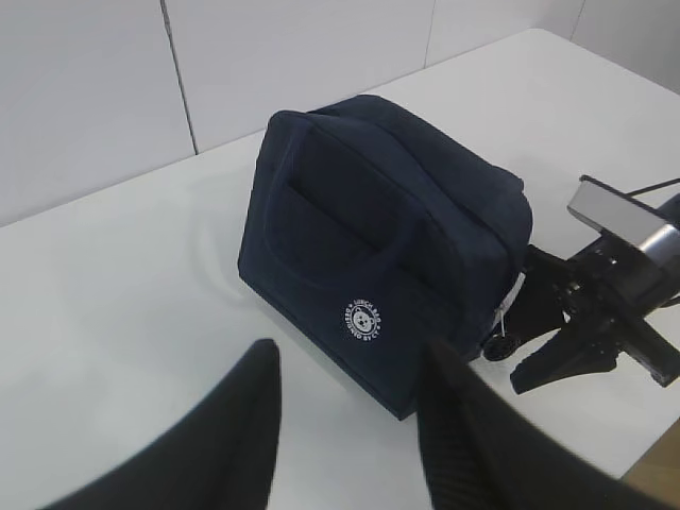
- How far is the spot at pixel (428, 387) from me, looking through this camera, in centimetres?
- 10.4cm
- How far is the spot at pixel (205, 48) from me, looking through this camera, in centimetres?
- 59.7cm
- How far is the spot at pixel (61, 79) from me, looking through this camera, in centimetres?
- 52.6cm
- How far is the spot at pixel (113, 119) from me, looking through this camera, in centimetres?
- 58.6cm
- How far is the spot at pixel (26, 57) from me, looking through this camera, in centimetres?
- 49.5cm
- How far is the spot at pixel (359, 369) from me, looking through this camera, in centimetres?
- 44.3cm
